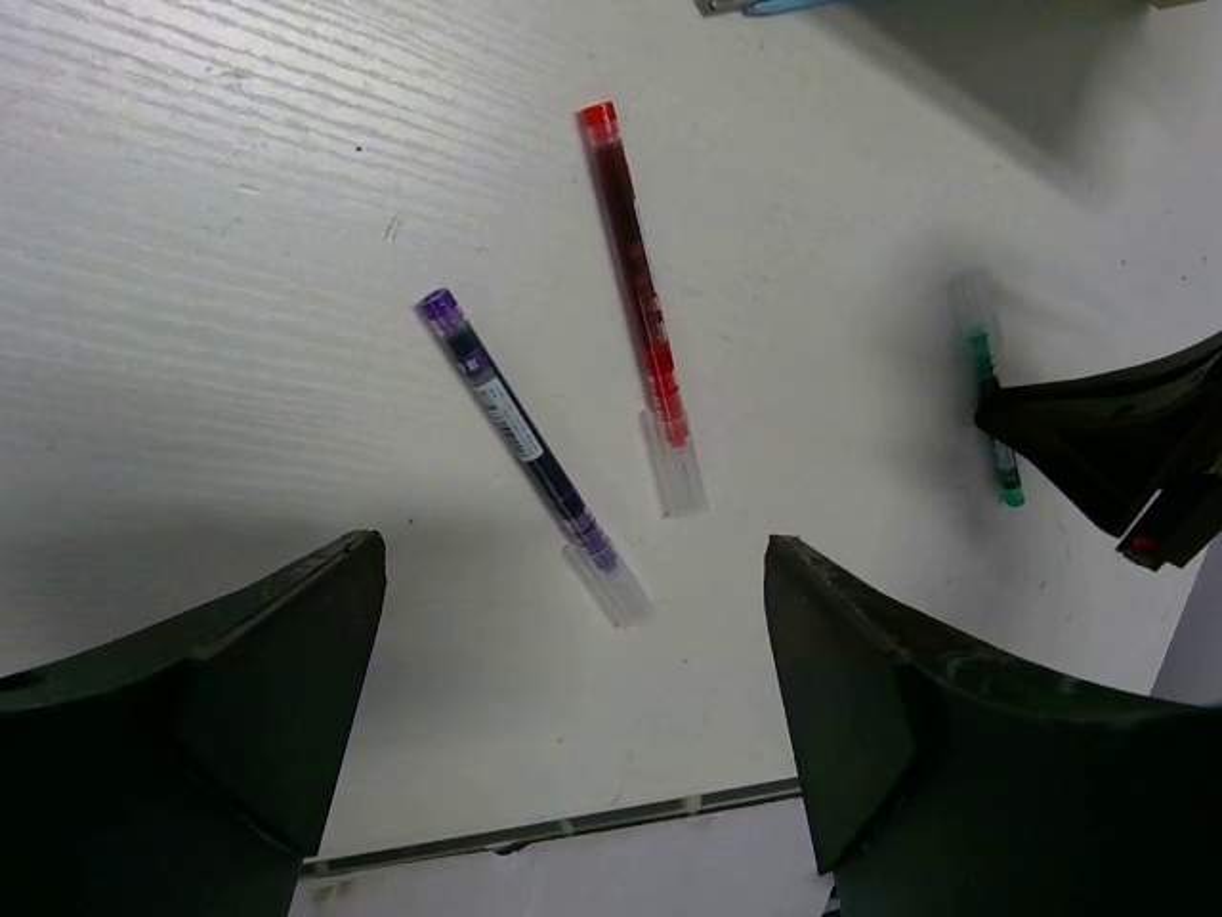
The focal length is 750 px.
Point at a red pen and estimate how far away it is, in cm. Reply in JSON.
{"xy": [669, 434], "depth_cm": 26.3}
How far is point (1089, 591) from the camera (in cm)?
48.2
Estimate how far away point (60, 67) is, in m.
0.159
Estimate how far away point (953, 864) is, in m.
0.071
